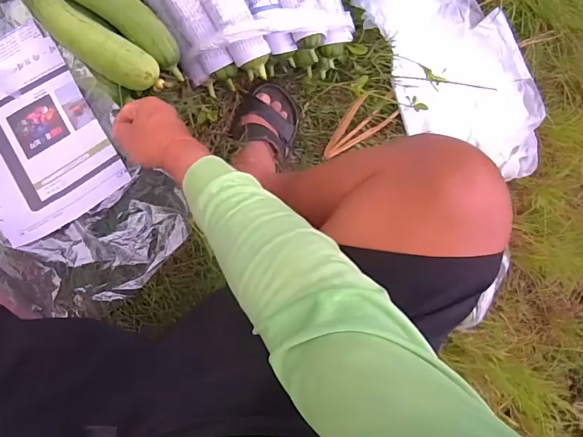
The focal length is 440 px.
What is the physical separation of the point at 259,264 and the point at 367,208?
4.23 inches

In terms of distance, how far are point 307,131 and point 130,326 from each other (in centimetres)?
46.7

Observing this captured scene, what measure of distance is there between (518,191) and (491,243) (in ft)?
2.767

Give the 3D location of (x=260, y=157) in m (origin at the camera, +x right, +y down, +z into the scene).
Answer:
(-0.048, -0.098, 0.695)

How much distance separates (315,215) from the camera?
43.4cm

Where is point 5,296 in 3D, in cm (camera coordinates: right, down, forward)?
(-38.8, 9.7, 49.8)

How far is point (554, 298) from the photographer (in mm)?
1391

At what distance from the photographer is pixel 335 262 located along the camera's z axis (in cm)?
33.0

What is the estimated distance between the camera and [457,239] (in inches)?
13.30

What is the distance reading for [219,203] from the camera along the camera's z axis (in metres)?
0.396

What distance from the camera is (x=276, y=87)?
768mm

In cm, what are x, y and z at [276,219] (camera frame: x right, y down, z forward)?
(-1.2, 0.1, 36.3)

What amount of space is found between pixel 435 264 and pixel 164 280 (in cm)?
44.1

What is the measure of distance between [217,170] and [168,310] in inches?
12.55

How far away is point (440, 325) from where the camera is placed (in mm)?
347

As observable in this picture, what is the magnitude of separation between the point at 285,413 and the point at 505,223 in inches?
9.77

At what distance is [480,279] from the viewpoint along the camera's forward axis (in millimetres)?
347

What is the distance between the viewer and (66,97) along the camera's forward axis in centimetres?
56.7
